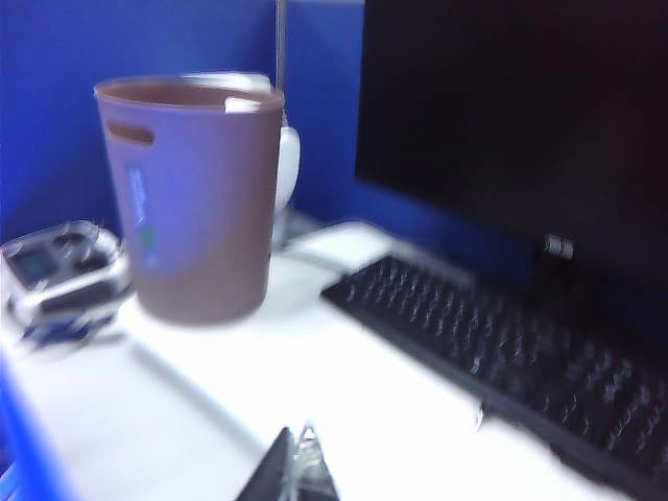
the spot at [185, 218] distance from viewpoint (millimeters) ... 495
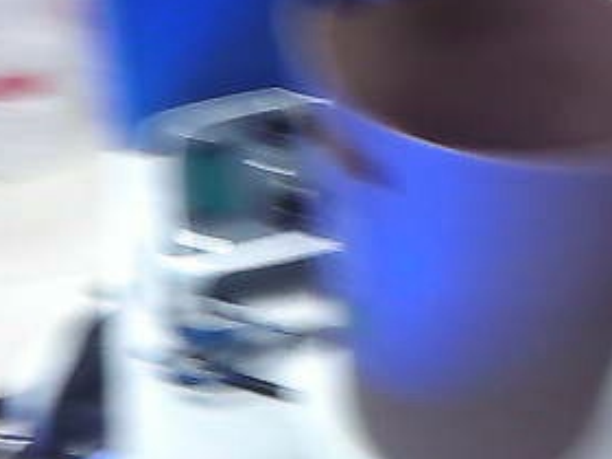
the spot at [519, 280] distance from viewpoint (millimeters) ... 407
